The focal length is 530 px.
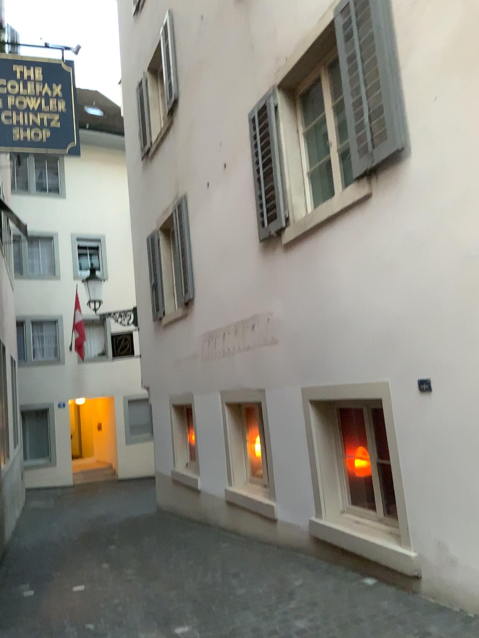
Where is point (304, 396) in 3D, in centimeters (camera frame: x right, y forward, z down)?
(60, 485, 77)

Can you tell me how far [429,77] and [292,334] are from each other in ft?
7.86

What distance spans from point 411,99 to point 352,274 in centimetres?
130

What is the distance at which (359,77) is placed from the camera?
3.85m

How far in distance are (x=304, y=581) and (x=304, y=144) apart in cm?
371

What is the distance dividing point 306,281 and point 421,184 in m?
1.49

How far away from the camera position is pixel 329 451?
475 centimetres

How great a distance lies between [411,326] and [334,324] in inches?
34.7

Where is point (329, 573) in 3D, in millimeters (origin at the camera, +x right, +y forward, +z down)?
(725, 4250, 2085)

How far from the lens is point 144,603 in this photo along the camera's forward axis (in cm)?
414

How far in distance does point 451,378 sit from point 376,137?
1.74 metres

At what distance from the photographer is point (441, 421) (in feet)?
11.0

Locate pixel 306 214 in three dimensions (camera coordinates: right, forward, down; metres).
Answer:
(0.61, 4.73, -0.87)

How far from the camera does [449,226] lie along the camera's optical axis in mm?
3227

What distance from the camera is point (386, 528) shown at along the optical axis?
13.1ft

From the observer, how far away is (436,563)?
3.41 m

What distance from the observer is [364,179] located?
13.0ft

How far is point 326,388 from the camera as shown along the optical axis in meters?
4.54
